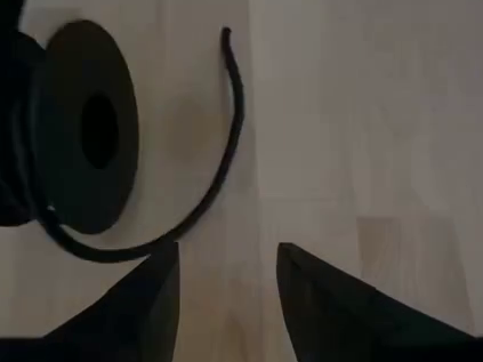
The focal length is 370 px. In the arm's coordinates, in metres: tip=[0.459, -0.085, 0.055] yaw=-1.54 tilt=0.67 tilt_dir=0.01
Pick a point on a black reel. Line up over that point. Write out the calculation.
Black reel: at (13, 110)
Where the gripper would land: (216, 276)
Error right in the picture ≈ -0.058 m
Error up in the picture ≈ 0.036 m
Picture right, in the arm's axes = (cos(yaw), sin(yaw)) = (cos(-1.54), sin(-1.54)) = (0.031, -1.000)
Picture up, in the arm's axes = (-sin(yaw), cos(yaw)) = (1.000, 0.031)
Move = error right × picture right + error up × picture up = -0.058 × (0.031, -1.000) + 0.036 × (1.000, 0.031) = (0.034, 0.059) m
Goal = tip + move = (0.459, -0.085) + (0.034, 0.059) = (0.493, -0.026) m
Length of the move = √(0.034² + 0.059²) = 0.068 m
Already lined up (within 0.02 m)? 0.068 ≥ 0.02, so no
